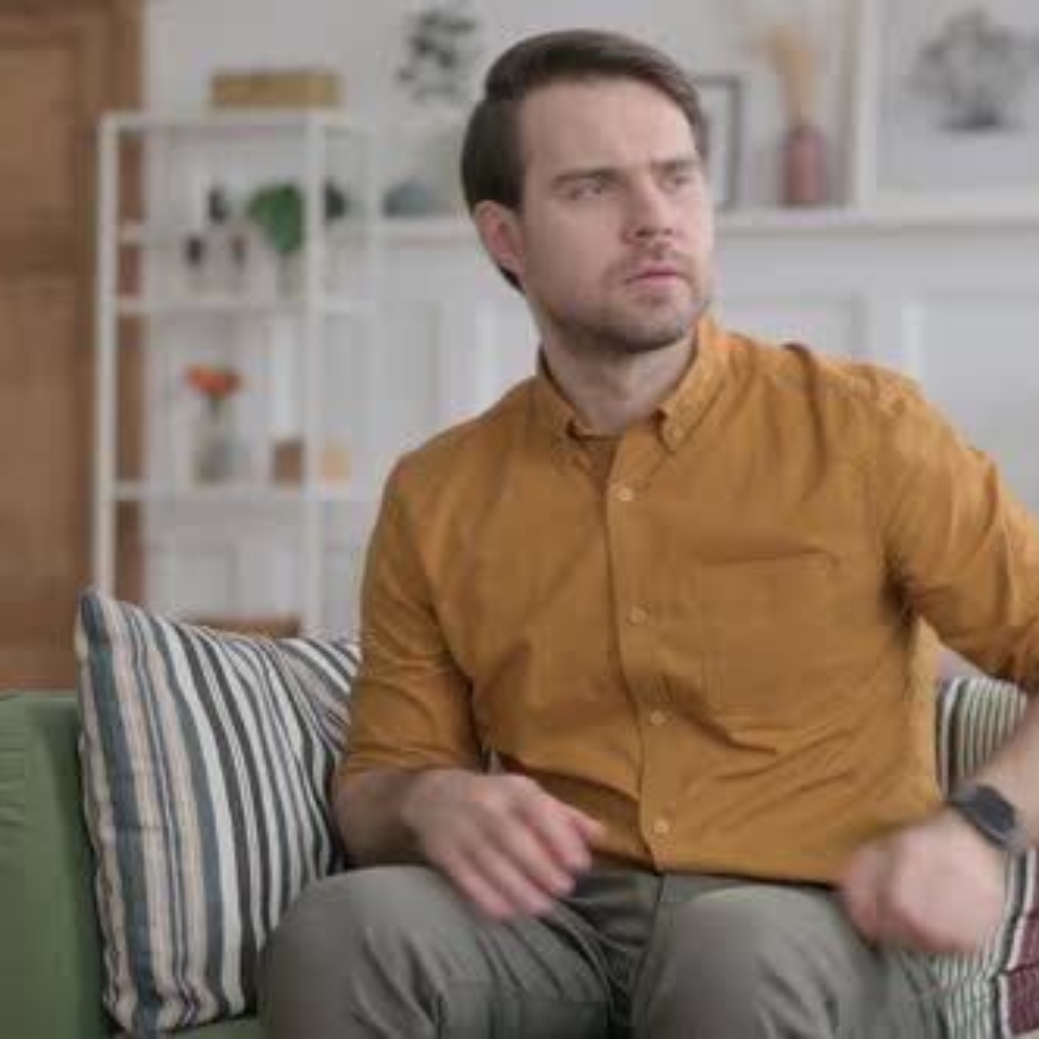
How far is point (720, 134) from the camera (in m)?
5.910
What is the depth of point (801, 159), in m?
5.816
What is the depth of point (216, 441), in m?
6.039
